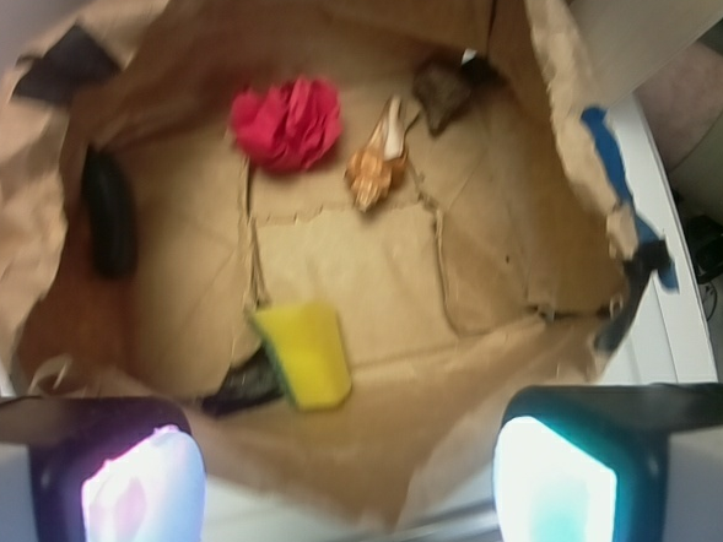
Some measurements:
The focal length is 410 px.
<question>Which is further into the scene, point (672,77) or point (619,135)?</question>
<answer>That would be point (672,77).</answer>
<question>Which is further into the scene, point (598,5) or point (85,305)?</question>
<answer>That would be point (598,5).</answer>
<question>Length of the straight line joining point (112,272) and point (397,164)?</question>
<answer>approx 16.9 cm</answer>
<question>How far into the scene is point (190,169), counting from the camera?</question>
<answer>The depth is 23.7 cm.</answer>
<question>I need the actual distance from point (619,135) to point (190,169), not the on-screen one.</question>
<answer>About 28.0 cm.</answer>
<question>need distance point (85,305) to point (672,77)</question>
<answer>53.8 cm or so.</answer>
